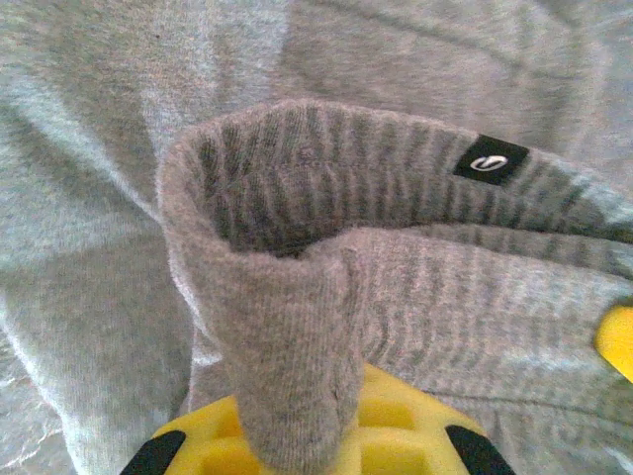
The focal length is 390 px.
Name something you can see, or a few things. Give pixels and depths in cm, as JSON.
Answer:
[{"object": "ribbed waistband", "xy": [395, 287], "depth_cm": 11.5}, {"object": "small black label", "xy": [490, 161], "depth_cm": 12.8}]

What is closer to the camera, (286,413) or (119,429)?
(286,413)

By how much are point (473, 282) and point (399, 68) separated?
0.310 ft

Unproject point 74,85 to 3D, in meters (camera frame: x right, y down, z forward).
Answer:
(-0.074, -0.048, 0.120)

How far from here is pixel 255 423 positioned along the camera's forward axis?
0.208 feet

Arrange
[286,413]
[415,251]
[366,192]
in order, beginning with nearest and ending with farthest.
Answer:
[286,413]
[415,251]
[366,192]

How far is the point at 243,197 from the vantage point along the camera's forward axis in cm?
12.4

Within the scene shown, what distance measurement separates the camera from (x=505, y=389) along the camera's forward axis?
13.0 cm

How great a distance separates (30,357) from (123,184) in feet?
0.222

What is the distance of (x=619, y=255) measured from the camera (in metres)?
0.129

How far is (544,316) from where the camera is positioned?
0.123 metres

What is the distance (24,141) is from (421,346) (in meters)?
0.139

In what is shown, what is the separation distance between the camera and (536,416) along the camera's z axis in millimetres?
134

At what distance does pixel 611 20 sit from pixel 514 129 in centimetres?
7.9

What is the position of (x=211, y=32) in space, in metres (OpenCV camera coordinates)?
(-0.034, -0.070, 0.131)

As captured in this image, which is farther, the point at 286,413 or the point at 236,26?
the point at 236,26

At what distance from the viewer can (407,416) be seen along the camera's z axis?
6.8cm

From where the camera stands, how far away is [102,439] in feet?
0.467
